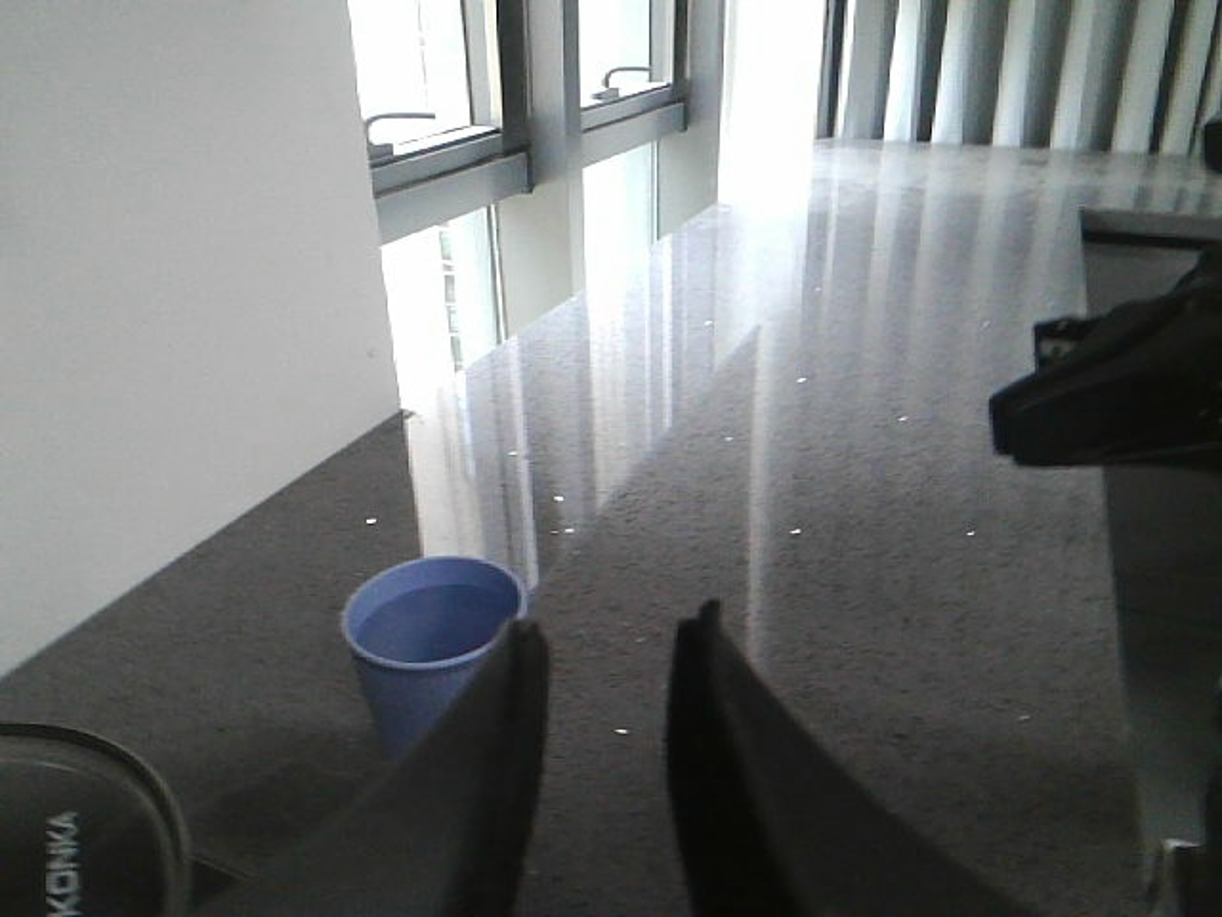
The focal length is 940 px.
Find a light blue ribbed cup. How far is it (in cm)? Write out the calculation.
Pixel: (422, 625)
Edge pixels: (365, 692), (478, 558)
Size in pixels = sqrt((478 - 365)**2 + (692 - 558)**2) = 175 px
Actual size ~ 8.2 cm
Distance from the camera = focal length * actual size / size in pixels = 940 * 8.2 / 175 = 44.0 cm
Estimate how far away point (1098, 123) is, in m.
2.203
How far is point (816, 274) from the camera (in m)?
1.276
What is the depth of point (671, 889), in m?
0.418
